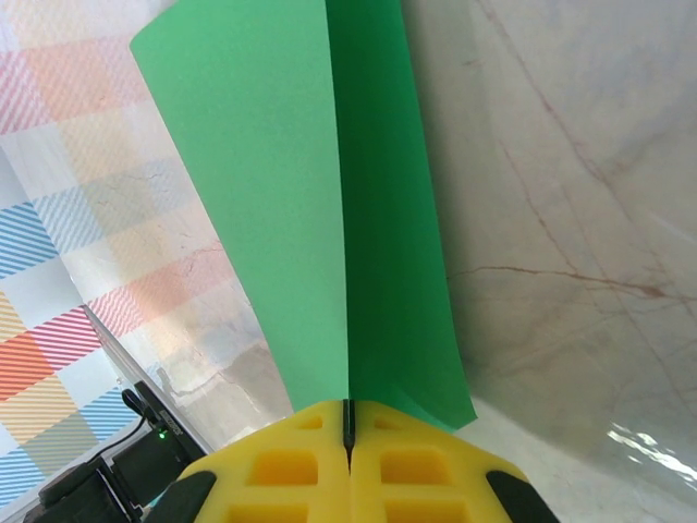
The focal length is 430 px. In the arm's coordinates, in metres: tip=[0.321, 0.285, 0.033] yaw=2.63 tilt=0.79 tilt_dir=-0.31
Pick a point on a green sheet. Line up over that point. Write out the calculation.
Green sheet: pixel (286, 100)
Going straight down, the gripper lands at: (411, 369)
Gap right in the image: about -0.032 m
Gap up in the image: about 0.060 m
Image right, in the arm's axes = (cos(yaw), sin(yaw)) = (cos(2.63), sin(2.63)) = (-0.872, 0.490)
Image up, in the arm's axes = (-sin(yaw), cos(yaw)) = (-0.490, -0.872)
Move = gap right * image right + gap up * image up = -0.032 * (-0.872, 0.490) + 0.060 * (-0.490, -0.872) = (-0.001, -0.068) m
Target = tip + move = (0.321, 0.285) + (-0.001, -0.068) = (0.320, 0.217) m
Length of the move = sqrt((-0.001)^2 + (-0.068)^2) = 0.068 m
Lined up before the move (within 0.02 m)? 0.068 >= 0.02, so no
